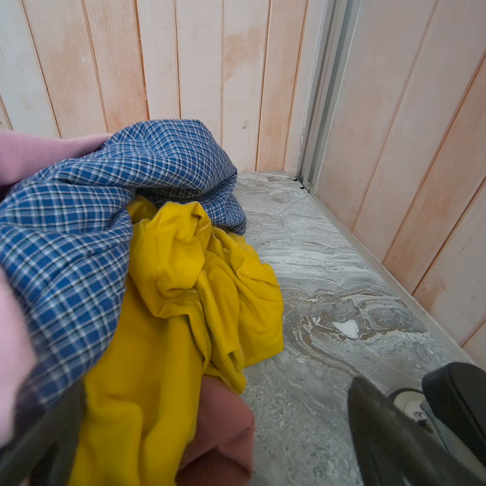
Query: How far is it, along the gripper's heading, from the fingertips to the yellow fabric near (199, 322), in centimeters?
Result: 6.0 cm
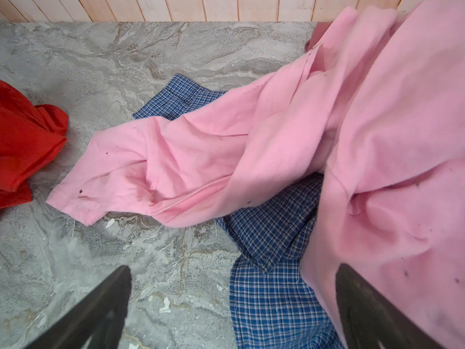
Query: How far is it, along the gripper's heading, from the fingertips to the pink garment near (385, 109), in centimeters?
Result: 5.9 cm
